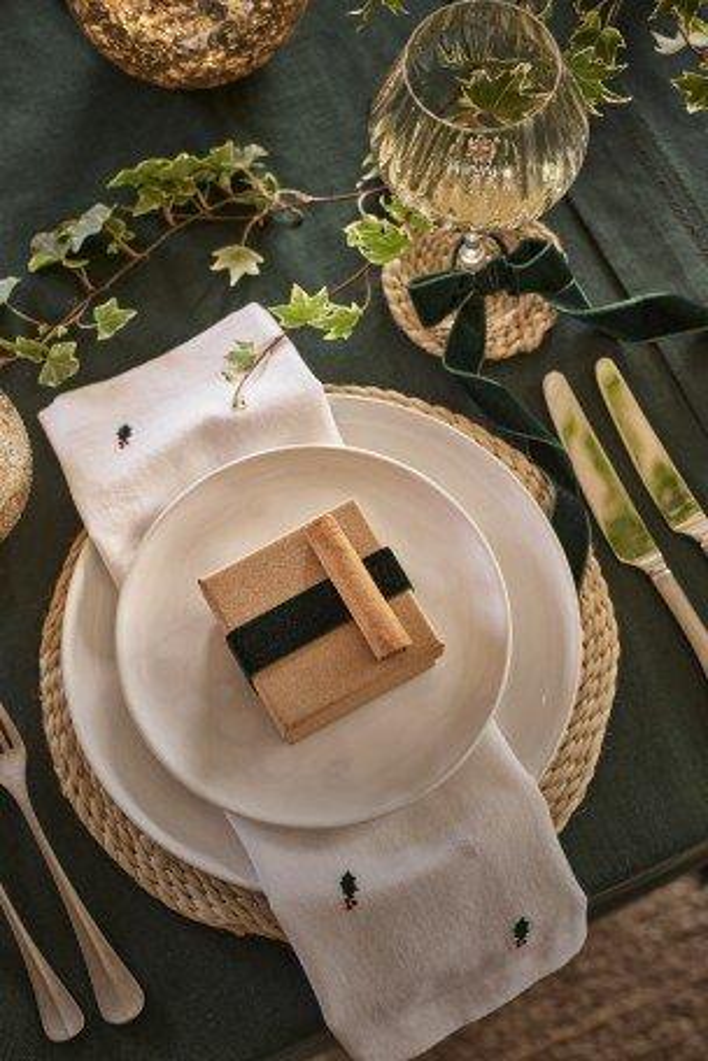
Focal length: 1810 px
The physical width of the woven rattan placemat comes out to 12 inches.
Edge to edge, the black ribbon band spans 1 inch.
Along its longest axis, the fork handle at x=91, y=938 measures 5 inches.
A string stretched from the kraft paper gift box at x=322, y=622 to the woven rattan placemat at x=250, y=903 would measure 6 inches.
